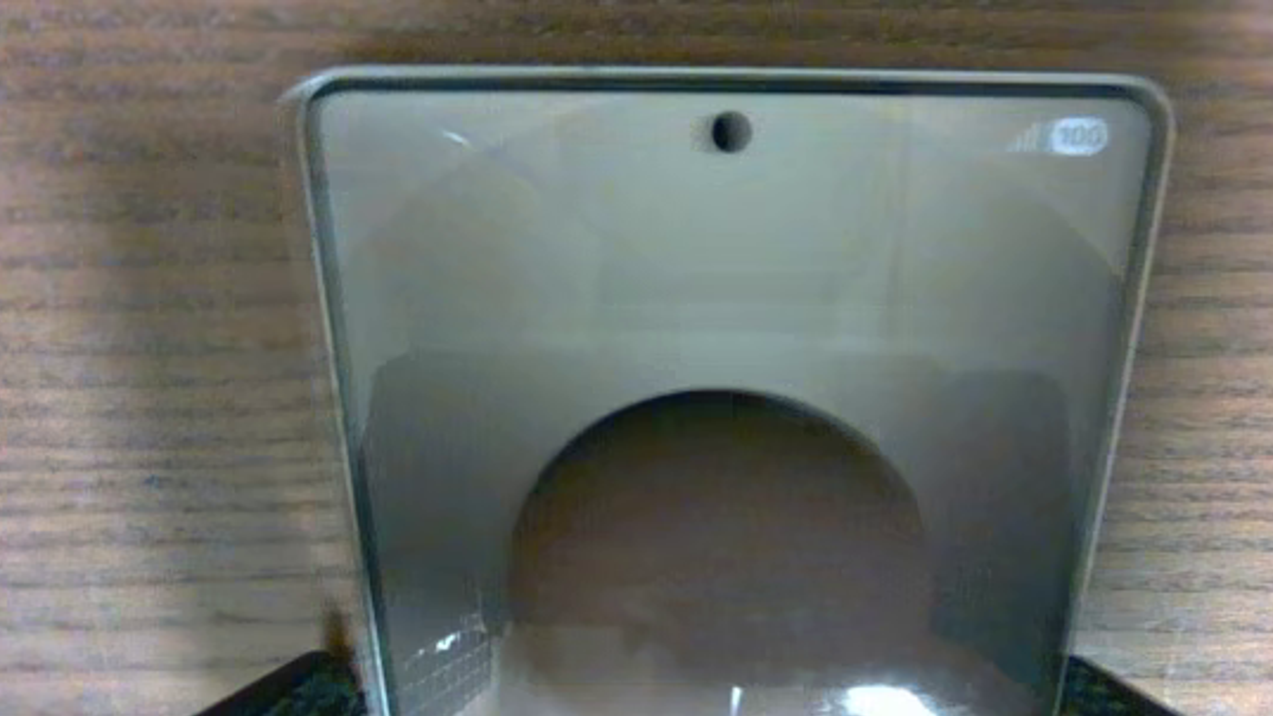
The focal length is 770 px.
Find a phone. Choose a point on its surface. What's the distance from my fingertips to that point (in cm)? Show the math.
Where the fingertips would meet: pixel (687, 700), depth ≈ 9.5 cm
Phone: pixel (733, 299), depth ≈ 8.1 cm
Forward = object depth − fingertip depth = 8.1 − 9.5 = -1.4 cm
Right of the fingertips ≈ 0.5 cm
Down from the fingertips ≈ -4.7 cm
Total distance = √(forward² + right² + down²) = √((-1.4)² + 0.5² + (-4.7)²) = 4.9 cm
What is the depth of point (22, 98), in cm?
7.3
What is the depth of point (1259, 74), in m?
0.075
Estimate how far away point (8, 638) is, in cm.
9.3
